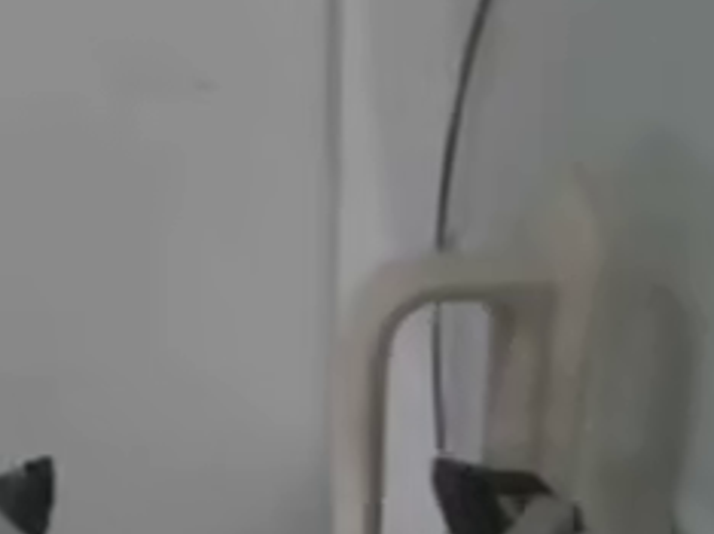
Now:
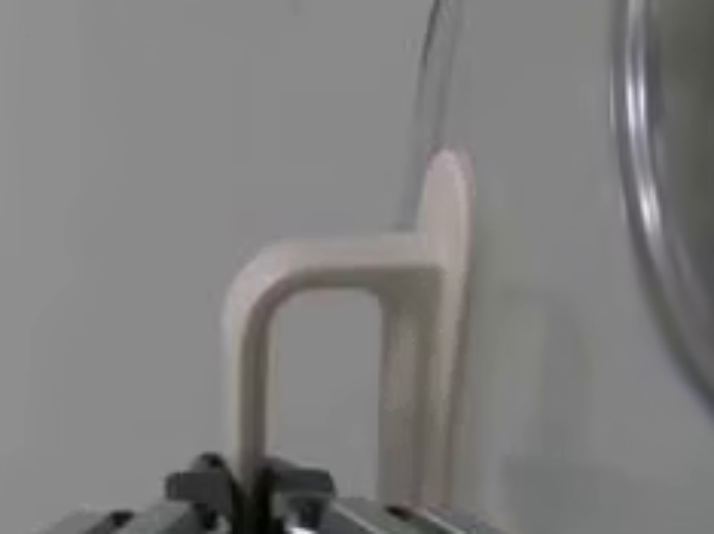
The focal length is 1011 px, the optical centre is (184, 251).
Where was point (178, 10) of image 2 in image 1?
out of view
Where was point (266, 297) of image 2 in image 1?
moved
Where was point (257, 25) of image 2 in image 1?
out of view
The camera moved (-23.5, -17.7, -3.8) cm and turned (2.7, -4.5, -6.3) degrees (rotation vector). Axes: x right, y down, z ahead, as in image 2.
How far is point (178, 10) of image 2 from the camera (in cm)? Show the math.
In image 1: out of view, so can't triangulate
Depth ≈ 51.9 cm
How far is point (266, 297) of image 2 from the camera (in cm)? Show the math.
In image 1: it moved, so can't triangulate
Depth ≈ 23.4 cm
